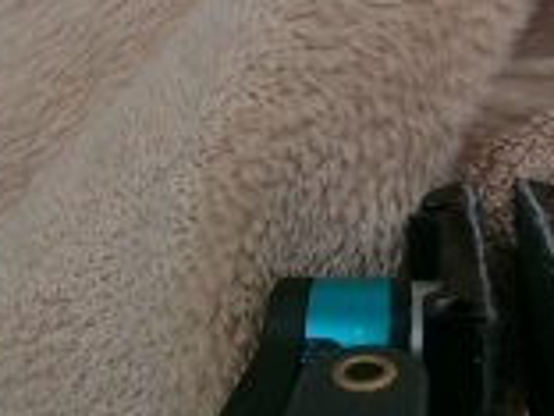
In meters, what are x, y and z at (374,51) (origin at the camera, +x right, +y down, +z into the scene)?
(0.013, -0.021, 0.101)

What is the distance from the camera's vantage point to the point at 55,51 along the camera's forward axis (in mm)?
171

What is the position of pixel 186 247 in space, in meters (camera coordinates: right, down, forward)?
(-0.011, 0.005, 0.104)

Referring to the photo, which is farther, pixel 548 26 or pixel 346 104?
pixel 548 26

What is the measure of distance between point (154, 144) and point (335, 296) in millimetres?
45

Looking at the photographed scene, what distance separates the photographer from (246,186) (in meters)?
0.102

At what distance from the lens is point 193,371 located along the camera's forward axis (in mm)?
100

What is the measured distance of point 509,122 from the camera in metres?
0.121

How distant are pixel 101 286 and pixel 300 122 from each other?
3.6 centimetres

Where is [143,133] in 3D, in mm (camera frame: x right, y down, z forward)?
(-20, -11, 123)

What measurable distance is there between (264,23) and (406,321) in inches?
1.95

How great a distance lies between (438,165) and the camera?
4.09 inches

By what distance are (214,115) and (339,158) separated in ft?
0.062

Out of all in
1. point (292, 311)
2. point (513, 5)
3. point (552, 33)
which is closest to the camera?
point (292, 311)

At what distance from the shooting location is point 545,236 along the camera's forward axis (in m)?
0.086

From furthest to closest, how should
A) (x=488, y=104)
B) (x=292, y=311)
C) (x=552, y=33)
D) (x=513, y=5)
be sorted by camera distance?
(x=552, y=33), (x=488, y=104), (x=513, y=5), (x=292, y=311)

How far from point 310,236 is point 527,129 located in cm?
4.3

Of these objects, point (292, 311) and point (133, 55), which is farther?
point (133, 55)

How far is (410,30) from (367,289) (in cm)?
3.7

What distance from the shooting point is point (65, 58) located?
0.554ft

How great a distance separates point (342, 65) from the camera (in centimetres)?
10.2

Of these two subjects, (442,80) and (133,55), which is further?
(133,55)

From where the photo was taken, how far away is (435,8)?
0.102 m
